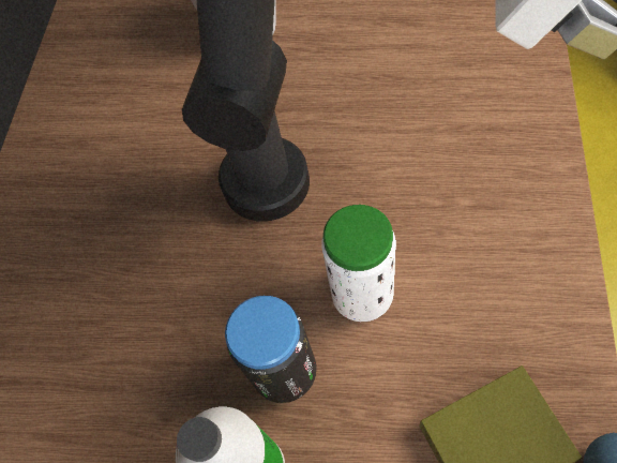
> Please determine how far apart the box @ (499, 438) and the jar @ (360, 262) are. Measure in cm. Leave out the unit.
22.8
> Based on this photo, what's the distance between the point at (384, 282) and the bottle @ (227, 454)? Measure in cm. Leave out the unit.
22.6
> Identify the one closer to the camera: the jar @ (360, 262) or the bottle @ (227, 454).
bottle
> The box @ (499, 438) nearer to the lens than the point at (603, 23)? Reply YES or NO.
NO
> what depth is the point at (479, 417) at
Measure in cm. Leave out the unit.
59.1
> what depth is the point at (181, 91) at
Measure in cm. Leave out the unit.
87.5
